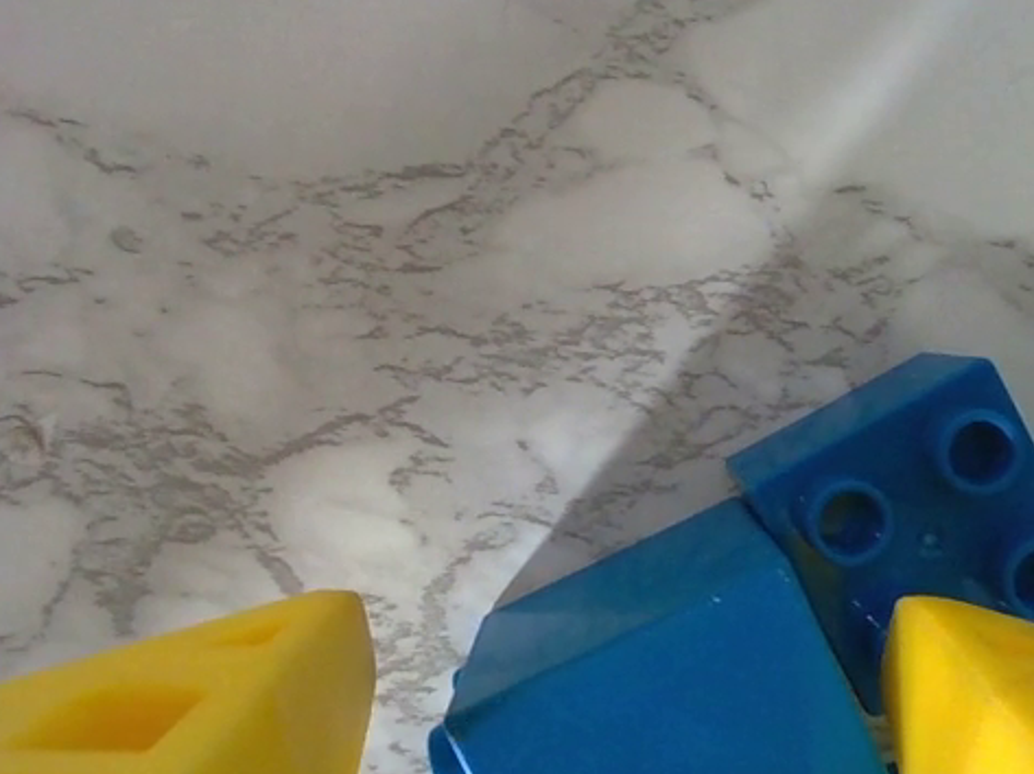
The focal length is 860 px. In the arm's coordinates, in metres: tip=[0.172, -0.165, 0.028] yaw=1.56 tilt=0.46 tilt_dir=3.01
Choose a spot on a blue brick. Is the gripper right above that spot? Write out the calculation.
Blue brick: pixel (656, 735)
Spot straight below the gripper: (628, 636)
Error right in the picture ≈ 0.002 m
Error up in the picture ≈ -0.006 m
Picture right, in the arm's axes = (cos(yaw), sin(yaw)) = (cos(1.56), sin(1.56)) = (0.011, 1.000)
Picture up, in the arm's axes = (-sin(yaw), cos(yaw)) = (-1.000, 0.011)
Move = error right * picture right + error up * picture up = 0.002 * (0.011, 1.000) + (-0.006) * (-1.000, 0.011) = (0.006, 0.002) m
Goal = tip + move = (0.172, -0.165) + (0.006, 0.002) = (0.178, -0.163) m
Length of the move = sqrt(0.006^2 + 0.002^2) = 0.006 m
Lined up (within 0.02 m)? 0.006 < 0.02, so yes
